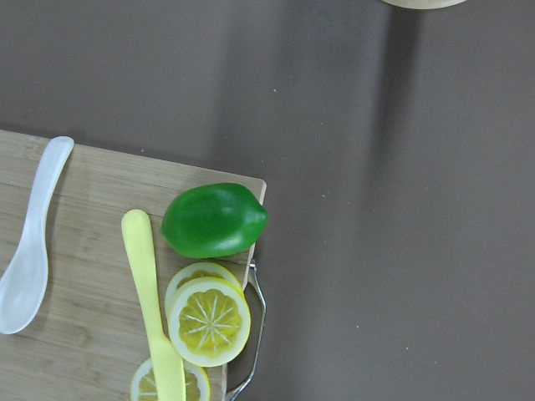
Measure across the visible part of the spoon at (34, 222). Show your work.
Real size ≈ 14.3 cm
Edges: (13, 332), (50, 140)
Size in pixels = sqrt((50 - 13)^2 + (332 - 140)^2) = 196 px
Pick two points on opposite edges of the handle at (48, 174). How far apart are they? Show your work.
Real size ≈ 6.7 cm
Edges: (32, 220), (62, 136)
Size in pixels = sqrt((62 - 32)^2 + (220 - 136)^2) = 89 px
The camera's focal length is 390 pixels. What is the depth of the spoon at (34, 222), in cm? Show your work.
Depth = focal length * real size / size in pixels = 390 * 14.3 / 196 = 28.5 cm
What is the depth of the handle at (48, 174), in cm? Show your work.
Depth = focal length * real size / size in pixels = 390 * 6.7 / 89 = 29.4 cm
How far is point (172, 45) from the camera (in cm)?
31.6
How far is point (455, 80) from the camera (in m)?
0.30
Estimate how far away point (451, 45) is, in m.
0.30
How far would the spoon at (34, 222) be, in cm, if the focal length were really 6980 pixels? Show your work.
Depth = focal length * real size / size in pixels = 6980 * 14.3 / 196 = 509.3 cm
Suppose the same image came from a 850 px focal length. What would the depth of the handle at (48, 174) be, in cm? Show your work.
Depth = focal length * real size / size in pixels = 850 * 6.7 / 89 = 64.0 cm
